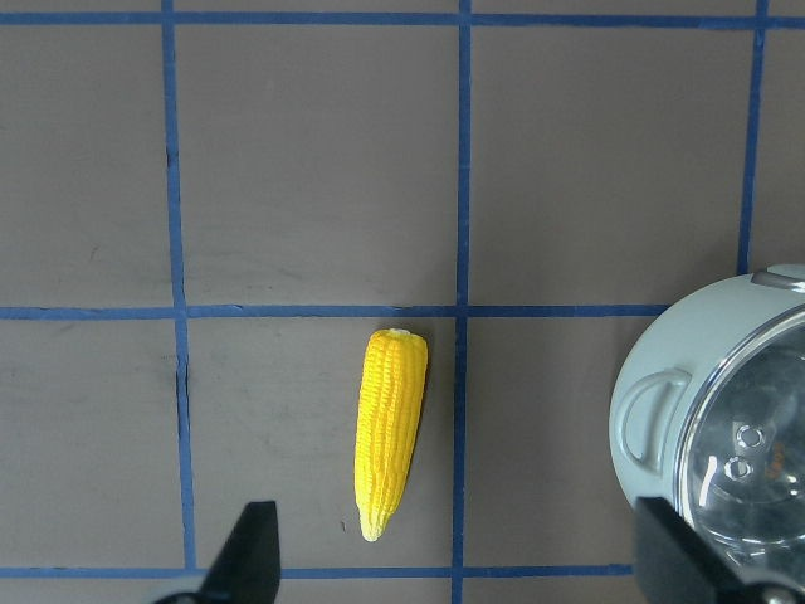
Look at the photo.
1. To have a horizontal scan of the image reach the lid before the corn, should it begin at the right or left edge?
right
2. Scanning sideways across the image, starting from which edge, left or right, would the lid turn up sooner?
right
